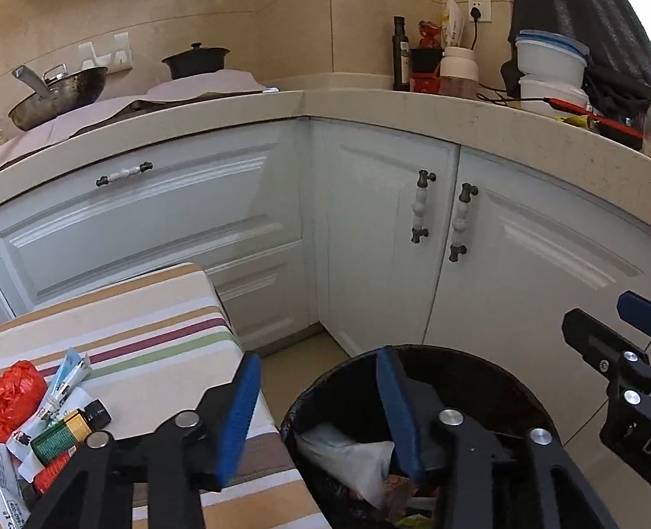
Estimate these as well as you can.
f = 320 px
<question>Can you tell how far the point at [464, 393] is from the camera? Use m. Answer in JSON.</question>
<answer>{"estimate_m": 0.311}</answer>
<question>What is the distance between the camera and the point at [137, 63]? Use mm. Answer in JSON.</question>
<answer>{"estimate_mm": 770}</answer>
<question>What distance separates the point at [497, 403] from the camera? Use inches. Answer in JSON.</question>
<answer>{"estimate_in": 11.2}</answer>
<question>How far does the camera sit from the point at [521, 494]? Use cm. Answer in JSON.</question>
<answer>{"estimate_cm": 4.9}</answer>
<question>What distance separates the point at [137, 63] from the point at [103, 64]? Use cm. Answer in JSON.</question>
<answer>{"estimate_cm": 13.5}</answer>
